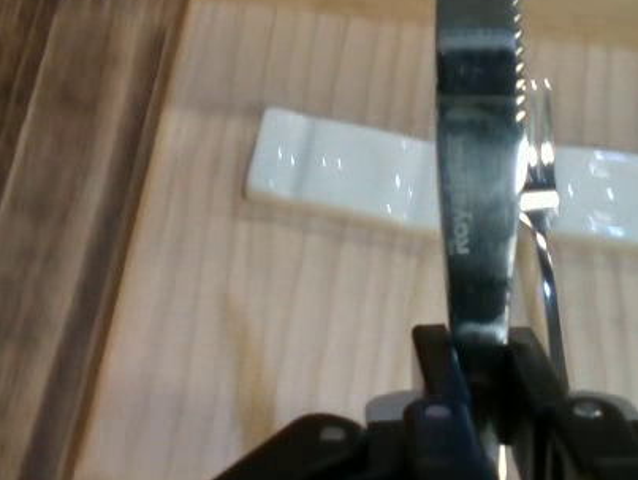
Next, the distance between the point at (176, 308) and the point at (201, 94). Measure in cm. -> Best guess: 11.7 centimetres.
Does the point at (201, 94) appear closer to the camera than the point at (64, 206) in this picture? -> no
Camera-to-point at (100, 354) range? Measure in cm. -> Somewhere near 34.8 centimetres.
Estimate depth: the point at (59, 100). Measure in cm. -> I'd estimate 38.1 centimetres.
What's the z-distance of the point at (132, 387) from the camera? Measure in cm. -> 45.3 centimetres, roughly.
